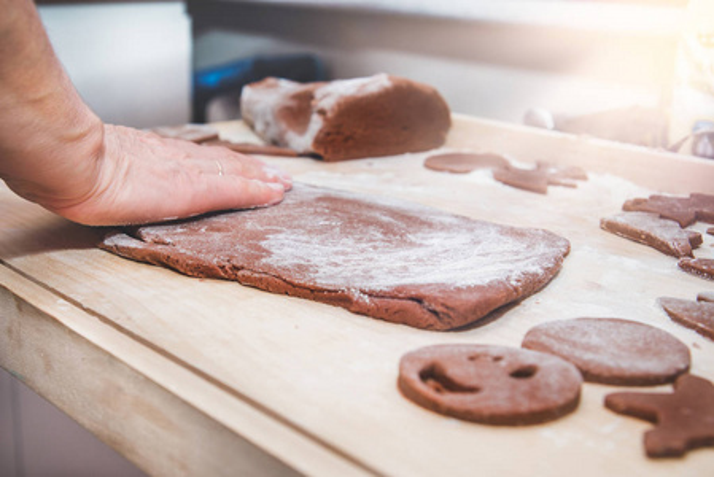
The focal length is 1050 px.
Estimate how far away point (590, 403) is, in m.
0.477
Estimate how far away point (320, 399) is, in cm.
47.3
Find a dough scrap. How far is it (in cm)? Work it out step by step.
Pixel: (358, 256)
Edge pixels: (107, 237), (558, 269)
Apparent span = √((558 − 107)² + (269 − 237)²) = 452 px
Physical span ≈ 26.0 cm
Depth = focal length × physical span / apparent span = 1050 × 26.0 / 452 = 60.4 cm
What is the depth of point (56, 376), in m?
0.543
